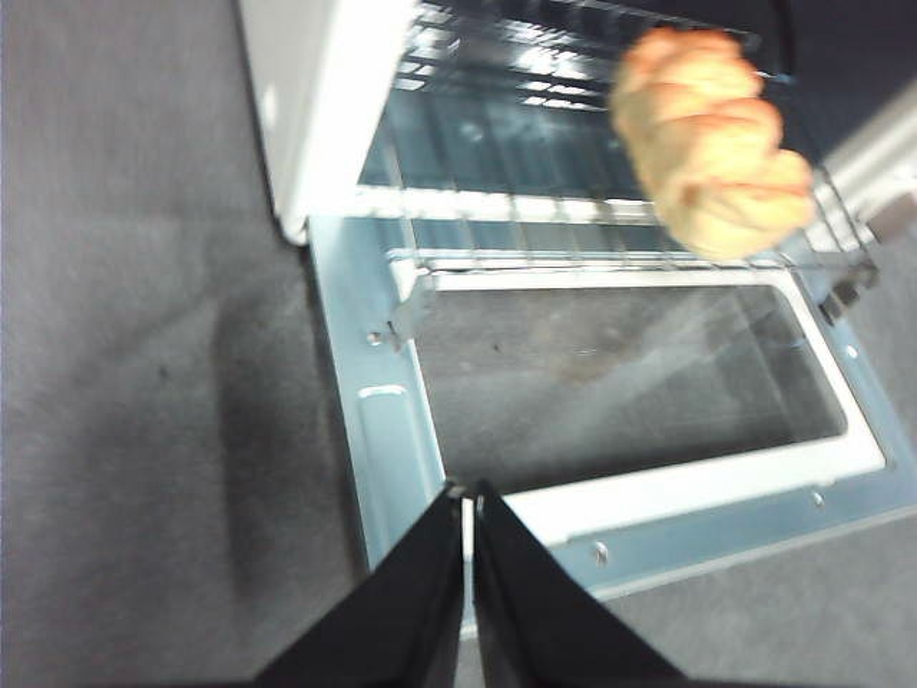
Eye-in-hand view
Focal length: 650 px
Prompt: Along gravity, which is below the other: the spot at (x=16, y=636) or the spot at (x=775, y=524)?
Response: the spot at (x=16, y=636)

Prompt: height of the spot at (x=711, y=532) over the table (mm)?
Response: about 43 mm

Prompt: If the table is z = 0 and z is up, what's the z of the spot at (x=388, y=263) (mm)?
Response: about 42 mm

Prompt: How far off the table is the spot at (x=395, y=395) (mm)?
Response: about 42 mm

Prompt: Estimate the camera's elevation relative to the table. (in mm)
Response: about 251 mm

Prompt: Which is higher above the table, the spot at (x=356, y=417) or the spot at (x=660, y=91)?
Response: the spot at (x=660, y=91)

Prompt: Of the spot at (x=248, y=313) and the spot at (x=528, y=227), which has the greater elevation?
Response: the spot at (x=528, y=227)

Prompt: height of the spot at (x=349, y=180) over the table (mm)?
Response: about 63 mm

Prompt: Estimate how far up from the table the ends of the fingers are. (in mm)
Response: about 132 mm

